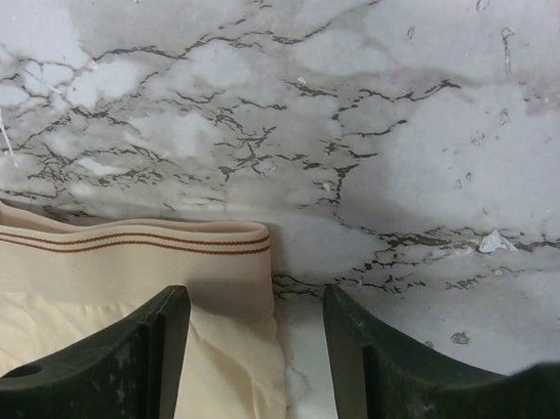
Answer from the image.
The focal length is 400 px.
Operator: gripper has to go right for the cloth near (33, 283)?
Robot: no
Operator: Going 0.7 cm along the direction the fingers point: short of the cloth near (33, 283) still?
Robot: yes
